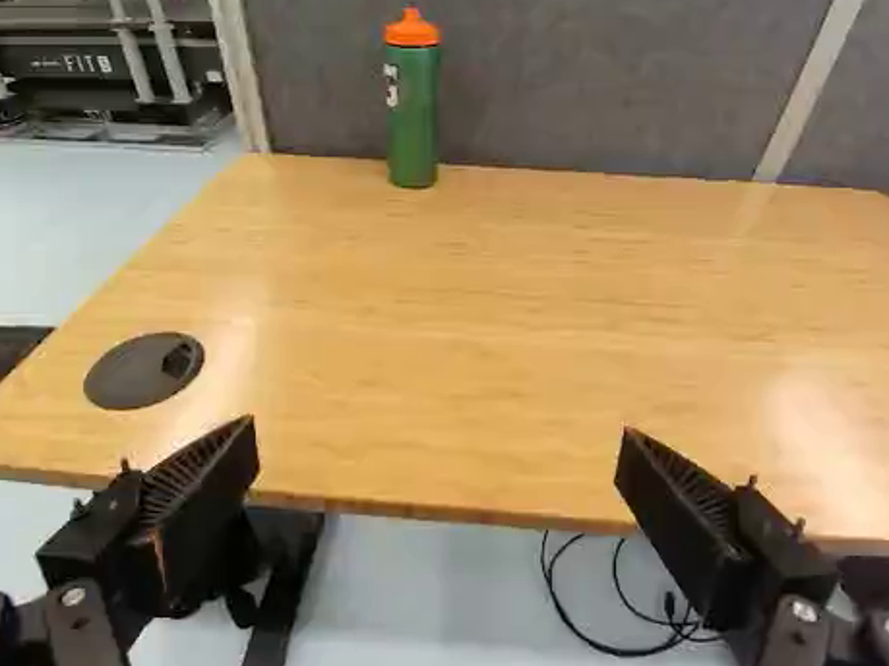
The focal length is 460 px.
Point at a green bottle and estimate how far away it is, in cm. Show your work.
Location: (411, 68)
Edges: (386, 97), (434, 97)
Size in pixels = 434 - 386 = 48 px
Actual size ≈ 6.5 cm
Distance from the camera = focal length × actual size / size in pixels = 460 × 6.5 / 48 = 62.3 cm
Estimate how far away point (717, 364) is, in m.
0.43
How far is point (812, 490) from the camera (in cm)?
32.9
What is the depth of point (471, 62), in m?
0.70
